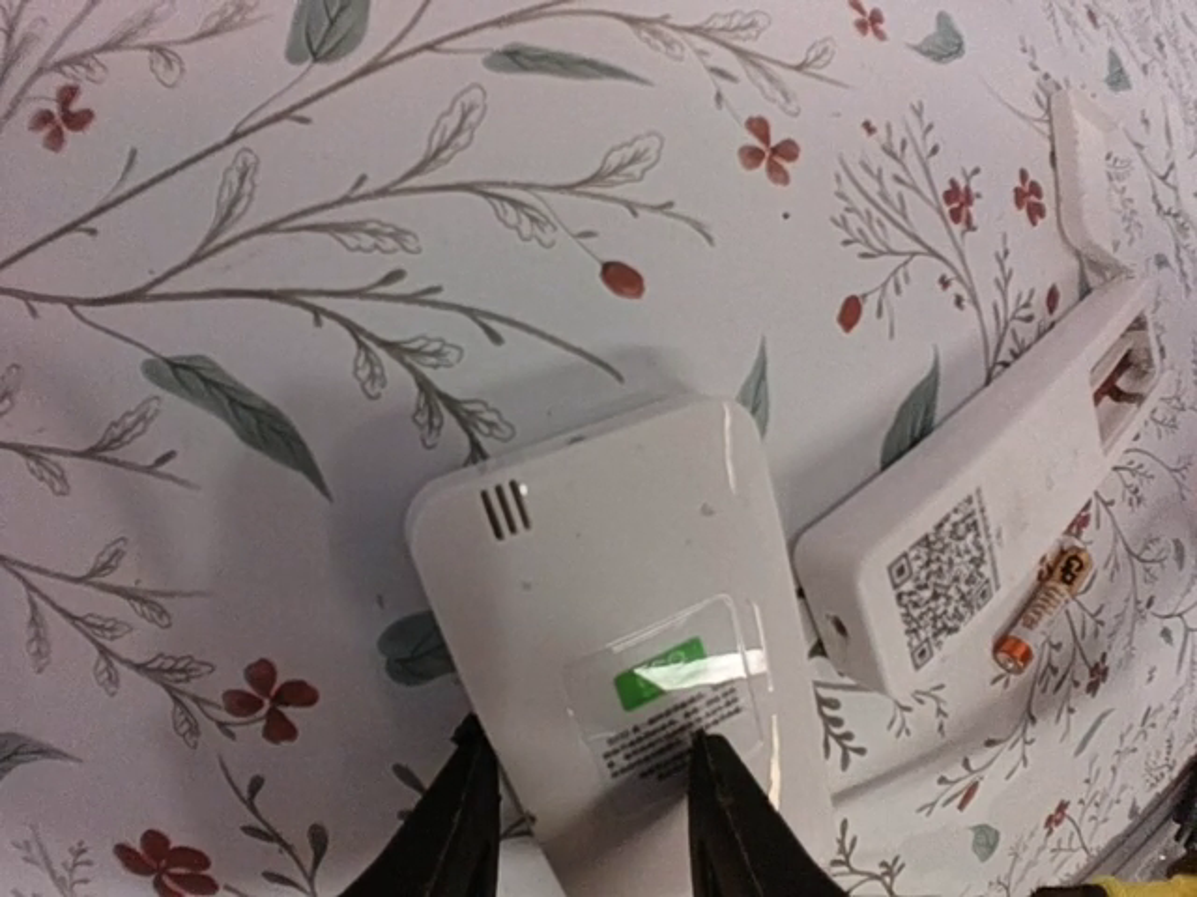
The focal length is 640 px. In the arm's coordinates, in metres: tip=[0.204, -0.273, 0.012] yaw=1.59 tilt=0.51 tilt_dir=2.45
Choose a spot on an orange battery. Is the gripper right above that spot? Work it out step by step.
Orange battery: pixel (1057, 589)
Spot straight below the gripper: (594, 762)
Gap right in the image: about 0.137 m
Gap up in the image: about 0.006 m
Image right, in the arm's axes = (cos(yaw), sin(yaw)) = (cos(1.59), sin(1.59)) = (-0.019, 1.000)
Image up, in the arm's axes = (-sin(yaw), cos(yaw)) = (-1.000, -0.019)
Move = gap right * image right + gap up * image up = 0.137 * (-0.019, 1.000) + 0.006 * (-1.000, -0.019) = (-0.009, 0.137) m
Goal = tip + move = (0.204, -0.273) + (-0.009, 0.137) = (0.195, -0.136) m
Length of the move = sqrt((-0.009)^2 + 0.137^2) = 0.137 m
Lined up (within 0.02 m)? 0.137 >= 0.02, so no
